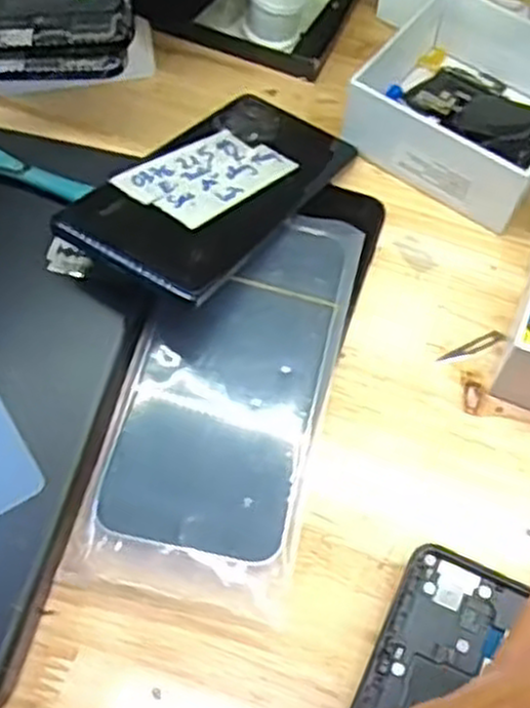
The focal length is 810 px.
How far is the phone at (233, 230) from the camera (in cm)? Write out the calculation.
Edge pixels: (52, 231), (353, 149)
True span parallel to the image plane ≈ 14.9 cm
Apparent span = √((353 - 52)² + (231 - 149)²) = 312 px
Depth = focal length · true span / apparent span = 810 · 14.9 / 312 = 38.7 cm
